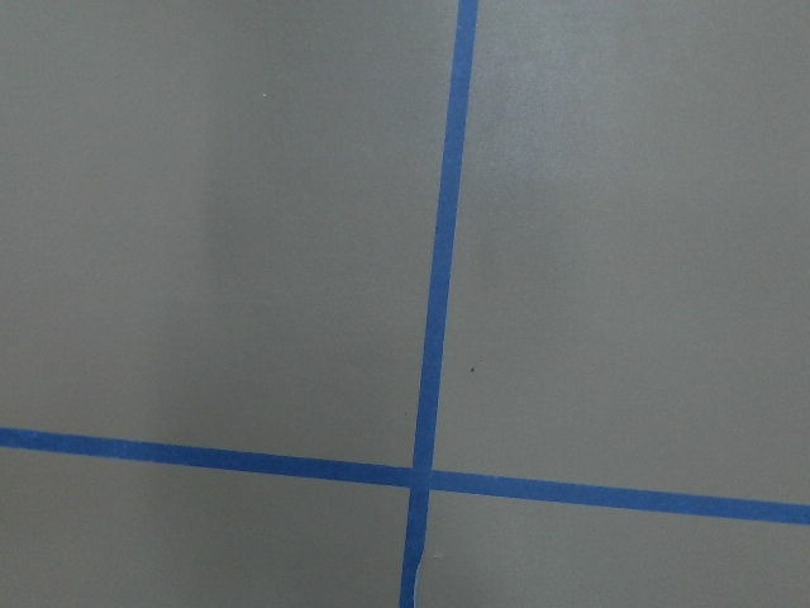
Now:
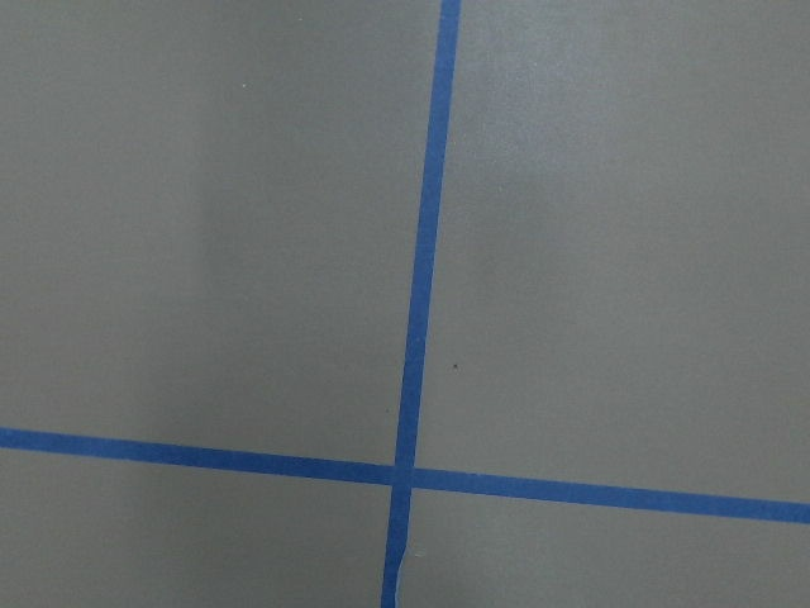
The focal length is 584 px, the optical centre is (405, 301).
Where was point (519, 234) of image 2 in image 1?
[535, 240]
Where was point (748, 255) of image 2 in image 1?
[761, 260]
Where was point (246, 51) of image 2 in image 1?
[267, 61]
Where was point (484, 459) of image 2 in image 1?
[501, 461]
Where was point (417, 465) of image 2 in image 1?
[435, 467]
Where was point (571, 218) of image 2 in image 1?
[586, 224]
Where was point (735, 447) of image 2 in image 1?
[749, 450]
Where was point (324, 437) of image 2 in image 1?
[343, 440]
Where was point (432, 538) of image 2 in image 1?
[449, 540]
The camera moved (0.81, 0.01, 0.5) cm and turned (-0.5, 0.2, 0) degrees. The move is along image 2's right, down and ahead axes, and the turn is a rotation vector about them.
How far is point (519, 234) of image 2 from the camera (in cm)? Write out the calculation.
In image 1: (535, 240)
Lens distortion: small
With the camera's turn undone = (535, 240) rotated by (0.5, -0.2, 0) degrees = (533, 235)
Disparity in x = 533 − 519 = 14 px
Pixels from centre = 533 − 405 = 128 px
Depth = (focal length × move right − pixels from centre × move ahead) / disparity = (584 × 0.81 − 128 × 0.5) / 14 = (473.04 − 64) / 14 = 409.04 / 14 = 29.2 cm
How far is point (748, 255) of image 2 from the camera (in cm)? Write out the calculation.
In image 1: (761, 260)
Lens distortion: small
With the camera's turn undone = (761, 260) rotated by (0.5, -0.2, 0) degrees = (758, 255)
Disparity in x = 758 − 748 = 10 px
Pixels from centre = 758 − 405 = 353 px
Depth = (focal length × move right − pixels from centre × move ahead) / disparity = (584 × 0.81 − 353 × 0.5) / 10 = (473.04 − 176.5) / 10 = 296.54 / 10 = 29.7 cm
